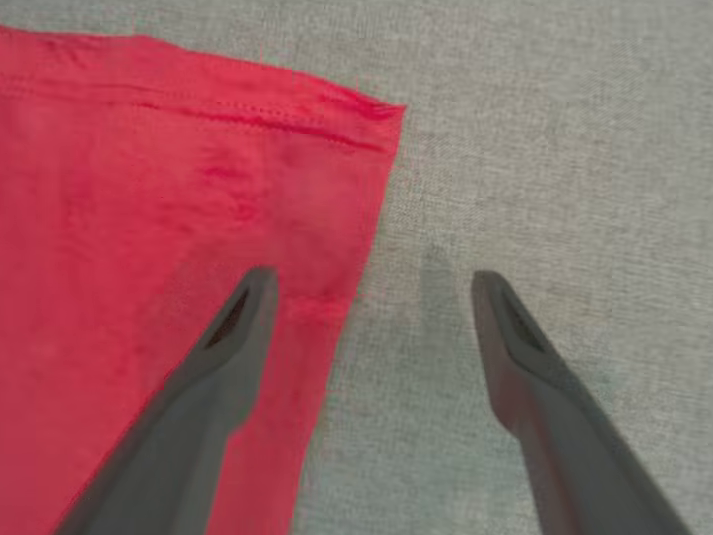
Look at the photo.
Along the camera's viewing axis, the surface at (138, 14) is 16.1 cm out.
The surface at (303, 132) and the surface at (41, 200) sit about 8.8 cm from each other.
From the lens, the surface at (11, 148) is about 15.6 cm away.
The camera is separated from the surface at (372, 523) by 17.0 cm.
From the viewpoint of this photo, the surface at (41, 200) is 15.7 cm away.
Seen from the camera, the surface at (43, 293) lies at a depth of 15.7 cm.
